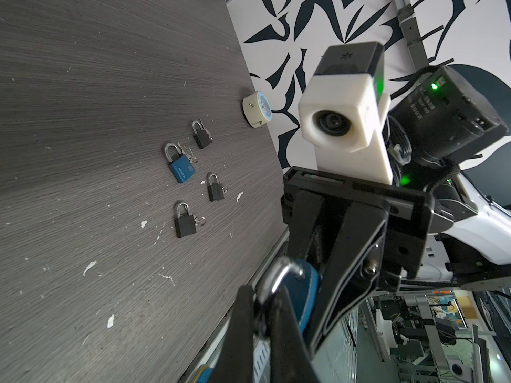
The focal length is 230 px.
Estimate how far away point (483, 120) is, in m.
0.158
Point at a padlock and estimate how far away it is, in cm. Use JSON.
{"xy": [181, 167], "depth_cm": 38.1}
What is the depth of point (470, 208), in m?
0.268
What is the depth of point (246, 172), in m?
0.572
